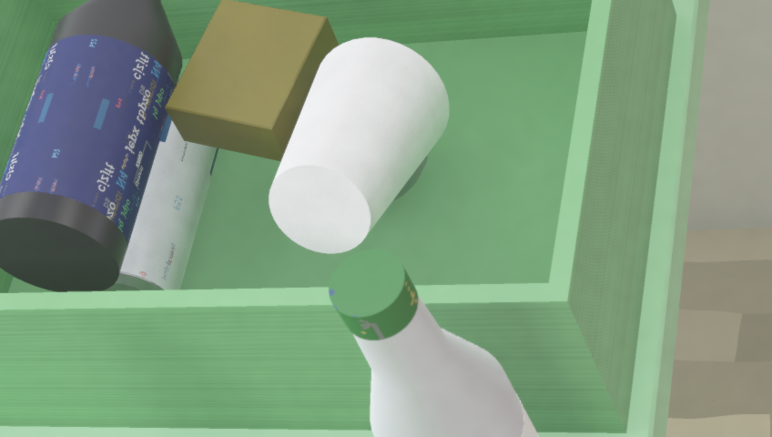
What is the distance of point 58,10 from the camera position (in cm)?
109.7

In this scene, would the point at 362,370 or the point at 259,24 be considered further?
the point at 259,24

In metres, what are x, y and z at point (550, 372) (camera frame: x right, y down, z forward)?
(0.075, 0.071, 0.840)

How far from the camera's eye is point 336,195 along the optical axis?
2.758 ft

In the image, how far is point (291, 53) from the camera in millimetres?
945

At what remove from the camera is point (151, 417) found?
0.957 meters

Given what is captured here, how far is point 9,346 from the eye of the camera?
36.09 inches

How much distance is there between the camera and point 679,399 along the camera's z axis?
1625 millimetres

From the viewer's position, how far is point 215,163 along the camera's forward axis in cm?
105.8

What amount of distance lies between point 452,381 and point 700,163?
955 mm

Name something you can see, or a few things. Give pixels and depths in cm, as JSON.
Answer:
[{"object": "box", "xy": [249, 78], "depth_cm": 94.3}]

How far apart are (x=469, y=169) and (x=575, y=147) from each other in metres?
0.170

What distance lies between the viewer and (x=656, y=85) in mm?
962

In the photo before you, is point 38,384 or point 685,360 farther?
point 685,360

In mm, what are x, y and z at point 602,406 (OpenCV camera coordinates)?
(101, 88, 858)

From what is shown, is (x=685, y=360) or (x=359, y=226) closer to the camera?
(x=359, y=226)

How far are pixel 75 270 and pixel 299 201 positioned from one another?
135 mm

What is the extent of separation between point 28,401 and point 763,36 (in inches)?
29.41
